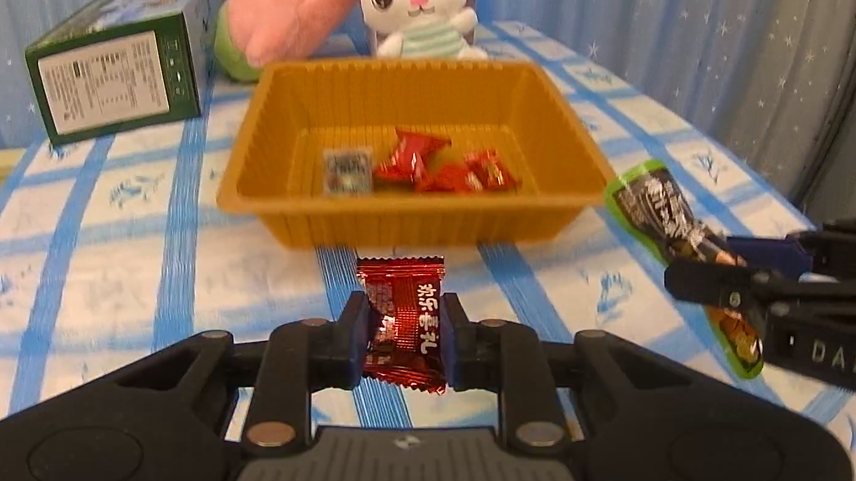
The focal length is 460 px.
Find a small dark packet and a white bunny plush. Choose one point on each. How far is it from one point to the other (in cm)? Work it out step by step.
Small dark packet: at (348, 169), depth: about 36.6 cm
White bunny plush: at (418, 6), depth: about 47.7 cm
Offset across the image: about 19.5 cm
Depth offset = 47.7 - 36.6 = 11.1 cm
Total distance = sqrt(offset across the image^2 + depth offset^2) = sqrt(19.5^2 + 11.1^2) = 22.4 cm
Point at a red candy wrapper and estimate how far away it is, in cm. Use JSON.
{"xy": [403, 319], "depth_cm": 15.3}
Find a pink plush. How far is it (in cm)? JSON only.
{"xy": [283, 11], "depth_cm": 50.5}
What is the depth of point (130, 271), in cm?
30.0
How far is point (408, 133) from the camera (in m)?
0.391
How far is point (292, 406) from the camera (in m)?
0.067
